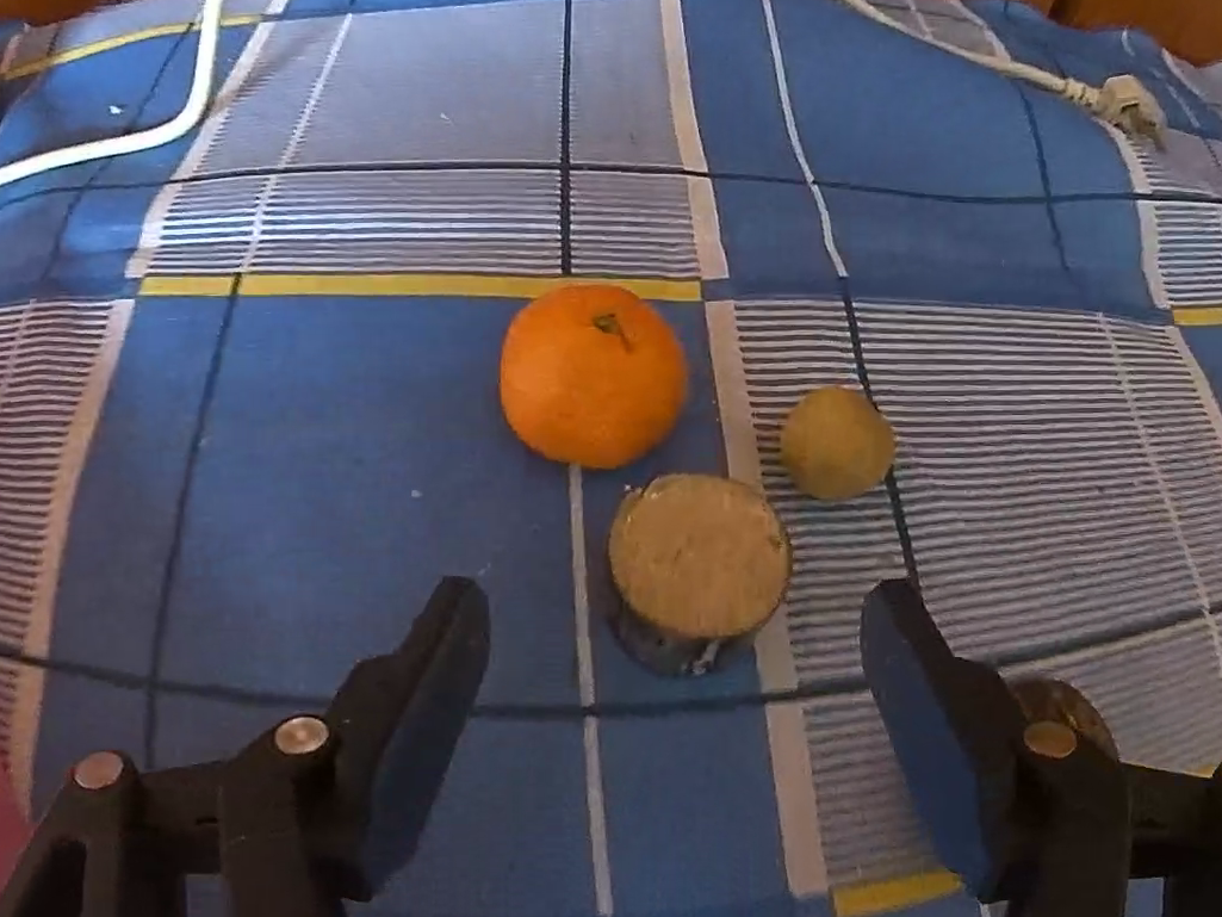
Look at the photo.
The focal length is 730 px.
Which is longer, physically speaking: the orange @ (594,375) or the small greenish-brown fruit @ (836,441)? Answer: The orange
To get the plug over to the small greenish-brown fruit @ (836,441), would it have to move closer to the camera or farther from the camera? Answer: Closer
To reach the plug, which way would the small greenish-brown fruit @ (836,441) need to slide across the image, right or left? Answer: Right
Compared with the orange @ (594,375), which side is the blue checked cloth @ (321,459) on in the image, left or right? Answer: Left
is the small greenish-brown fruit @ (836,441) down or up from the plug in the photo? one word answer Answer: Down
